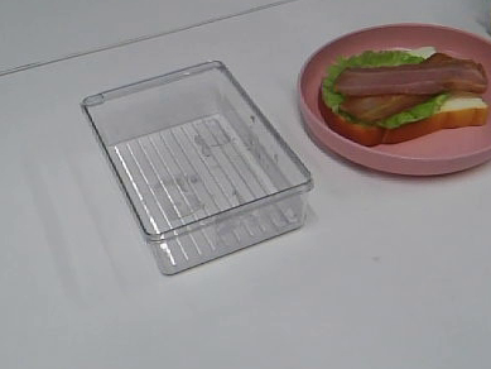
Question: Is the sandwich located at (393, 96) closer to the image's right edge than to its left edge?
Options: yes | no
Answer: yes

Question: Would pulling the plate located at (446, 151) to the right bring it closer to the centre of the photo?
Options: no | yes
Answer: no

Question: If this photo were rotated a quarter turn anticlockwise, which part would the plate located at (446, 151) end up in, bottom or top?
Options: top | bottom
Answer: top

